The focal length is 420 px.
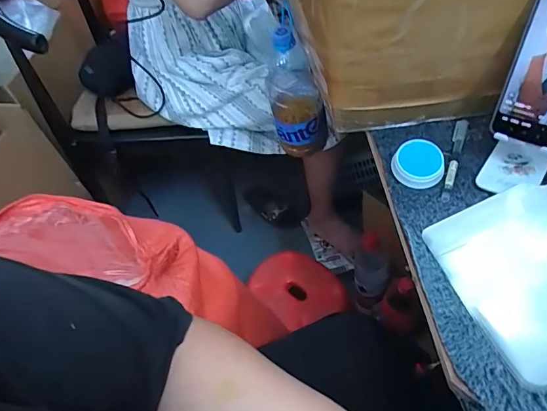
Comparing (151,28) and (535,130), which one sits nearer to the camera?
(535,130)

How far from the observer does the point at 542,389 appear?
0.32 metres

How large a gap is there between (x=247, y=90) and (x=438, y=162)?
1.988 feet

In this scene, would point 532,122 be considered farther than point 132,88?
No

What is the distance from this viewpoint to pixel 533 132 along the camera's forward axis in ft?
1.40

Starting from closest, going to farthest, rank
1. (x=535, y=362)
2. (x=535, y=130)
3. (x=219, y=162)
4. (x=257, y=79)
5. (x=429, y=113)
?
(x=535, y=362), (x=535, y=130), (x=429, y=113), (x=257, y=79), (x=219, y=162)

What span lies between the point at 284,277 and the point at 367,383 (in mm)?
512

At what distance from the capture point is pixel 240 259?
1.33 metres

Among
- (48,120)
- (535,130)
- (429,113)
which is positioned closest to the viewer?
(535,130)

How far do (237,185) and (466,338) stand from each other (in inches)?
39.14

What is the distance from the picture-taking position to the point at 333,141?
0.98 metres

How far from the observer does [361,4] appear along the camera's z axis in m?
0.45

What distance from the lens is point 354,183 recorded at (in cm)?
124.5

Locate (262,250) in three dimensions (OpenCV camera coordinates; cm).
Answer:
(-3.1, 14.2, 133.8)

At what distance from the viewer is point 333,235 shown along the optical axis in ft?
3.87

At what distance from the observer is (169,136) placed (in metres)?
1.06

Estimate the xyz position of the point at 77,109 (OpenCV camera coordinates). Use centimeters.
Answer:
(-49.2, -24.4, 113.0)

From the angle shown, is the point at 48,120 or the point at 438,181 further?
the point at 48,120

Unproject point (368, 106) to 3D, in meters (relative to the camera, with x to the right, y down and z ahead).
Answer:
(0.125, -0.129, 0.532)

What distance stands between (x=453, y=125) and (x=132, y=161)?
85.7cm

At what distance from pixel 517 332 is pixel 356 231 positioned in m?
0.80

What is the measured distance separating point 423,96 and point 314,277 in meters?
0.64

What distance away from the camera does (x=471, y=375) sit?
342 millimetres
